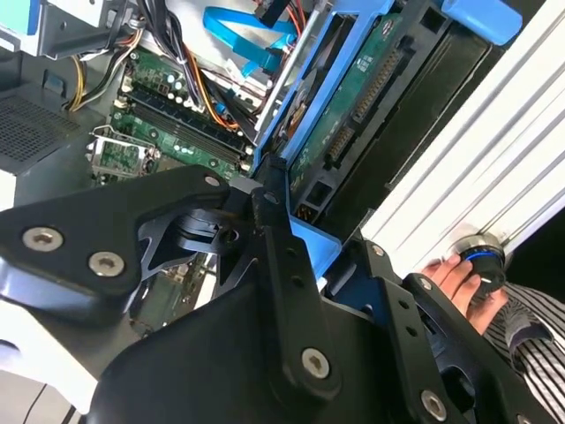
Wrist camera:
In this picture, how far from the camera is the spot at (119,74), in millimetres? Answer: around 375 millimetres
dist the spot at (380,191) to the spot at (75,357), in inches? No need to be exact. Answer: around 4 inches
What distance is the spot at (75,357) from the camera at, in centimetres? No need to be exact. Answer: around 6 centimetres
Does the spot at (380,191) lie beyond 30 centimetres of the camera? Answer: no
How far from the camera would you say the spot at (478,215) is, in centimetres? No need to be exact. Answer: around 45 centimetres
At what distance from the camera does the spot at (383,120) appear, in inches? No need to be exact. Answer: around 5 inches
